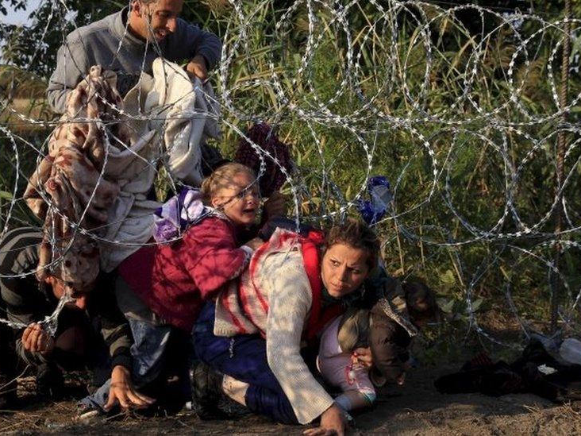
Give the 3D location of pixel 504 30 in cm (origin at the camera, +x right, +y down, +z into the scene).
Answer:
(152, -134, 804)

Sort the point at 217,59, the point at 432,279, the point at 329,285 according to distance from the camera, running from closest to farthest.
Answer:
1. the point at 329,285
2. the point at 217,59
3. the point at 432,279

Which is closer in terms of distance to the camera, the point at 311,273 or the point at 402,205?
the point at 311,273

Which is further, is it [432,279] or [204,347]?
[432,279]

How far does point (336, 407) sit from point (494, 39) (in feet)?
14.5

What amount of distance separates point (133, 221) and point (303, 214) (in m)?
1.66

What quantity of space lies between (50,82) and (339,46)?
2501mm

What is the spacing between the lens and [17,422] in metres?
4.40

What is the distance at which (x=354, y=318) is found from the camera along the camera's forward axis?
4195 millimetres

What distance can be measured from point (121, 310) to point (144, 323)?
11 centimetres

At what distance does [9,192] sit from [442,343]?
2189mm

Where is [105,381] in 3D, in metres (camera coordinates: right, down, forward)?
(-0.75, 0.67, 4.57)

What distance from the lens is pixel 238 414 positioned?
4333 millimetres

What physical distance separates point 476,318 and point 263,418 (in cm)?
201

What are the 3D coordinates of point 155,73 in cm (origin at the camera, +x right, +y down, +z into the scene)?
(-54, -58, 453)

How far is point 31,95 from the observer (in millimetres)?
5930

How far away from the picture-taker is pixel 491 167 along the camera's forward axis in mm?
6577

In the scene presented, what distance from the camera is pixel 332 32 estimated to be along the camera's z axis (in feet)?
21.7

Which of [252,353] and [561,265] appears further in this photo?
[561,265]

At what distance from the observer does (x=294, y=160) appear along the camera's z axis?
6032mm

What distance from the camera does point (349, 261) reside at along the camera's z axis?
4.02 meters

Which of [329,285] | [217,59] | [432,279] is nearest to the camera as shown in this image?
[329,285]

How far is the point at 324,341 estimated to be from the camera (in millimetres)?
4299
